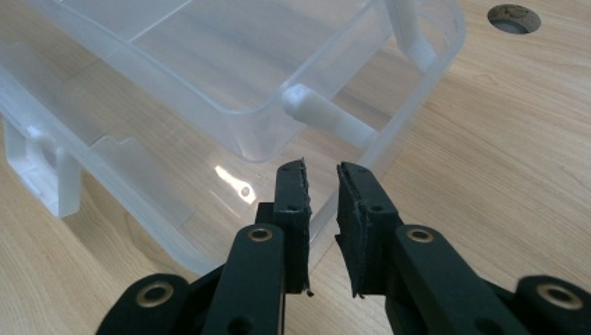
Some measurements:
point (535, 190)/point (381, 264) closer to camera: point (381, 264)
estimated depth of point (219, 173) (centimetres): 23.8
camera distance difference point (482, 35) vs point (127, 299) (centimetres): 24.8
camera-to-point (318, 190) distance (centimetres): 22.7
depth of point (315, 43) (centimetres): 30.0
